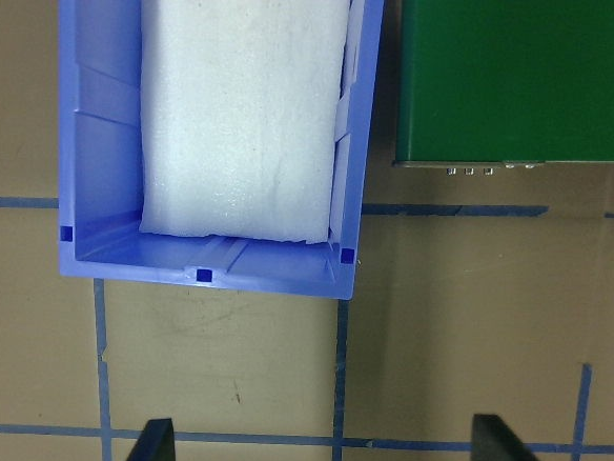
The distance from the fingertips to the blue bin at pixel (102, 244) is 0.259 m.
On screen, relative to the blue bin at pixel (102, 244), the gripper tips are lower.
